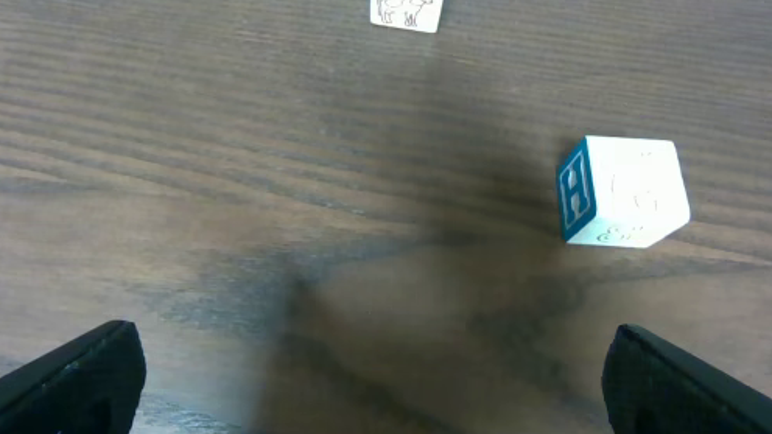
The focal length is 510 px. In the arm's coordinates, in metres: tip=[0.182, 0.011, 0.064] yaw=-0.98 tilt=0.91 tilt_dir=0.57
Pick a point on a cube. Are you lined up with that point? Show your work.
Cube: pixel (620, 181)
Spot straight below the gripper: (359, 381)
Offset right in the image ≈ 0.084 m
Offset up in the image ≈ 0.059 m
Image right, in the arm's axes = (cos(yaw), sin(yaw)) = (cos(-0.98), sin(-0.98)) = (0.557, -0.830)
Image up, in the arm's axes = (-sin(yaw), cos(yaw)) = (0.830, 0.557)
Move = offset right · image right + offset up · image up = 0.084 · (0.557, -0.830) + 0.059 · (0.830, 0.557) = (0.096, -0.037) m
Target = tip + move = (0.182, 0.011) + (0.096, -0.037) = (0.278, -0.026) m
Length of the move = √(0.096² + (-0.037)²) = 0.103 m
Lined up (within 0.02 m)? 0.103 ≥ 0.02, so no
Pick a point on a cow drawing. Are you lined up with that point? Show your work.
Cow drawing: pixel (394, 2)
Spot straight below the gripper: (359, 381)
Offset right in the image ≈ 0.013 m
Offset up in the image ≈ 0.148 m
Image right, in the arm's axes = (cos(yaw), sin(yaw)) = (cos(-0.98), sin(-0.98)) = (0.557, -0.830)
Image up, in the arm's axes = (-sin(yaw), cos(yaw)) = (0.830, 0.557)
Move = offset right · image right + offset up · image up = 0.013 · (0.557, -0.830) + 0.148 · (0.830, 0.557) = (0.130, 0.072) m
Target = tip + move = (0.182, 0.011) + (0.130, 0.072) = (0.312, 0.083) m
Length of the move = √(0.130² + 0.072²) = 0.149 m
Lined up (within 0.02 m)? 0.149 ≥ 0.02, so no
